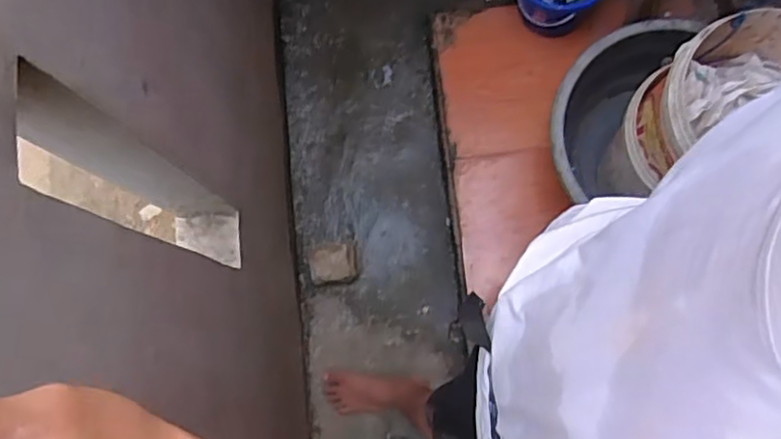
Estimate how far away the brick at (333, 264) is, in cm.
161.1
